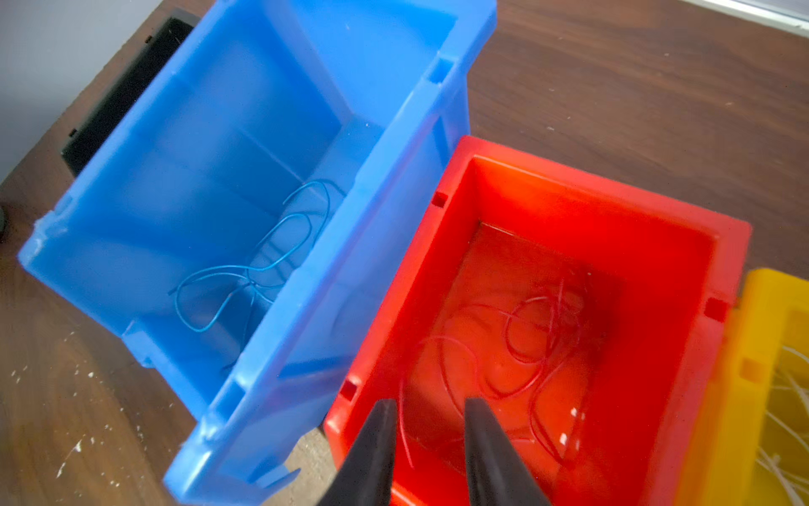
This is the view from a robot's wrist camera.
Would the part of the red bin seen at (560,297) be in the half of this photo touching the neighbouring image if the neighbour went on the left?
no
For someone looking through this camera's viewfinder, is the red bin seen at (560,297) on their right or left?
right
